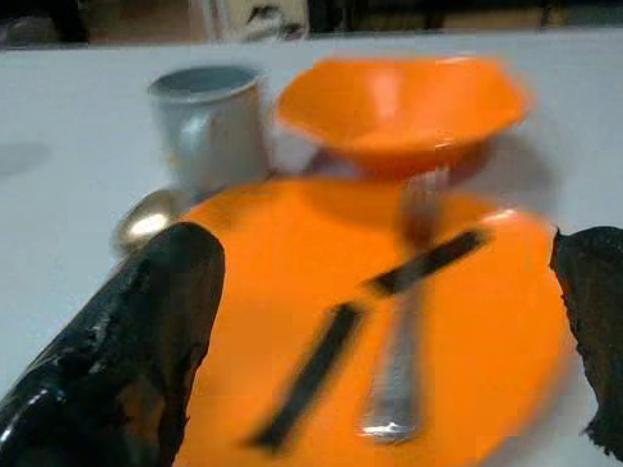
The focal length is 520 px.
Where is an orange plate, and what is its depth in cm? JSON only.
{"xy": [402, 116], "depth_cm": 44.3}
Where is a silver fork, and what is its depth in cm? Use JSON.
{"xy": [392, 416], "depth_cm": 20.1}
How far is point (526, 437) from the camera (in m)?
0.20
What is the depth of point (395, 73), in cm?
45.5
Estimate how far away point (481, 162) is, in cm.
38.7
